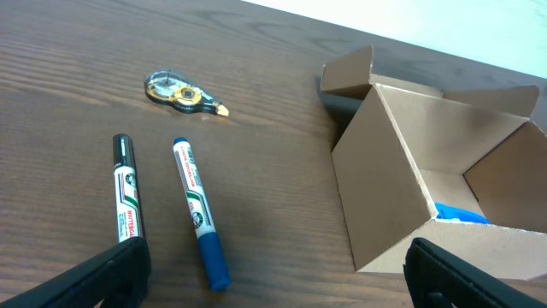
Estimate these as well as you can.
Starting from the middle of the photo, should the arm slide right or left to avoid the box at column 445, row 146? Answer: left
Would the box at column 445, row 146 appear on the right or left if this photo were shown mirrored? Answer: left
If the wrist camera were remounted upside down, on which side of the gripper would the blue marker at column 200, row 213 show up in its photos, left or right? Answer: right
